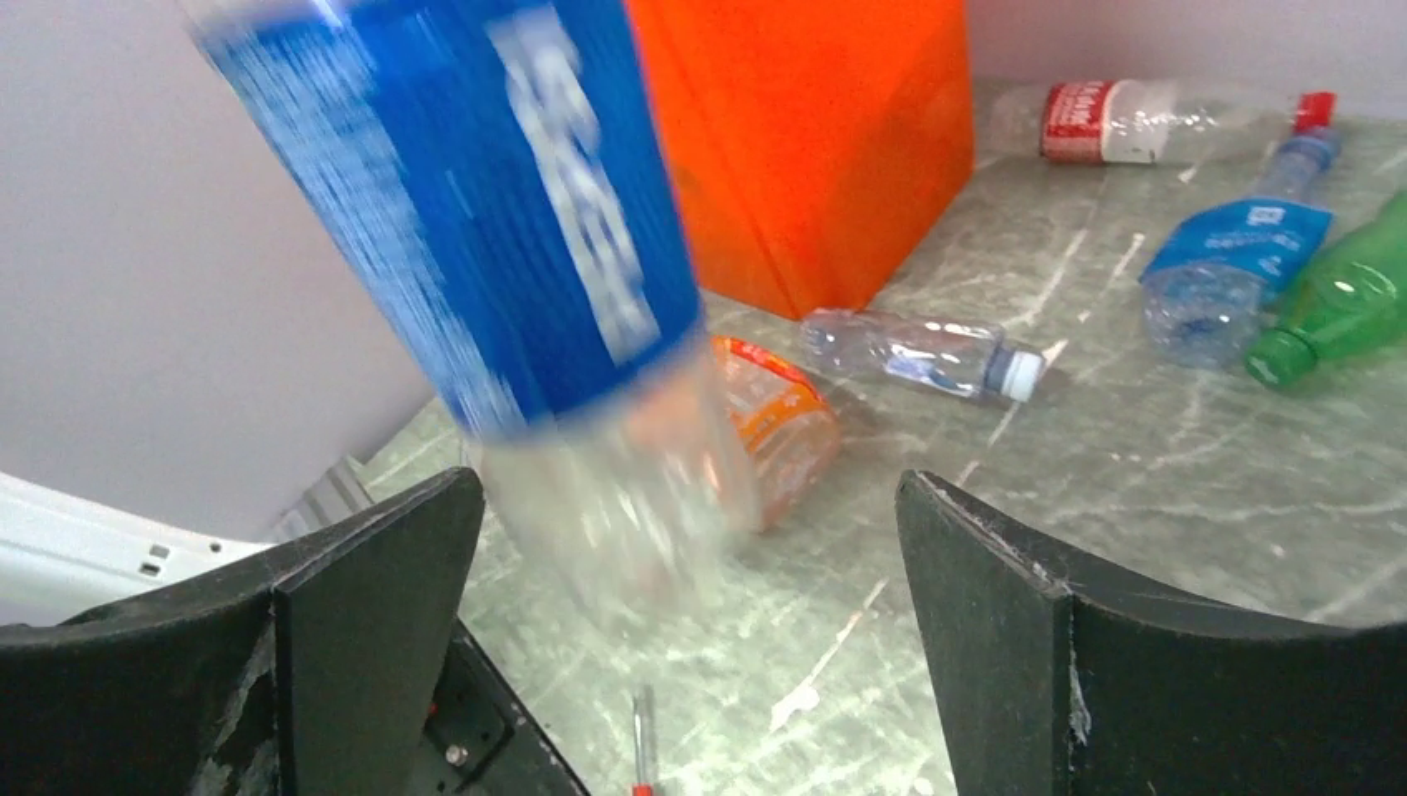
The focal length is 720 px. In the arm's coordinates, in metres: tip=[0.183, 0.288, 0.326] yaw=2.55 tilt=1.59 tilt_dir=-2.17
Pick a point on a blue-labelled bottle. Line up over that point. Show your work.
Blue-labelled bottle: at (452, 111)
Going straight down, the gripper lands at: (688, 485)
Error right in the image ≈ 0.001 m
Error up in the image ≈ 0.014 m
Image right, in the arm's axes = (cos(yaw), sin(yaw)) = (cos(2.55), sin(2.55)) = (-0.830, 0.558)
Image up, in the arm's axes = (-sin(yaw), cos(yaw)) = (-0.558, -0.830)
Move = error right · image right + error up · image up = 0.001 · (-0.830, 0.558) + 0.014 · (-0.558, -0.830) = (-0.009, -0.011) m
Goal = tip + move = (0.183, 0.288) + (-0.009, -0.011) = (0.174, 0.277) m
Length of the move = √((-0.009)² + (-0.011)²) = 0.014 m
Lined up before moving (within 0.02 m)? 0.014 < 0.02, so yes
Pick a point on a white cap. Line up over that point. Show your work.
White cap: at (1027, 364)
Going straight down, the gripper lands at: (688, 485)
Error right in the image ≈ 0.106 m
Error up in the image ≈ 0.237 m
Image right, in the arm's axes = (cos(yaw), sin(yaw)) = (cos(2.55), sin(2.55)) = (-0.830, 0.558)
Image up, in the arm's axes = (-sin(yaw), cos(yaw)) = (-0.558, -0.830)
Move = error right · image right + error up · image up = 0.106 · (-0.830, 0.558) + 0.237 · (-0.558, -0.830) = (-0.220, -0.138) m
Goal = tip + move = (0.183, 0.288) + (-0.220, -0.138) = (-0.037, 0.150) m
Length of the move = √((-0.220)² + (-0.138)²) = 0.260 m
Lined up before moving (within 0.02 m)? 0.260 ≥ 0.02, so no
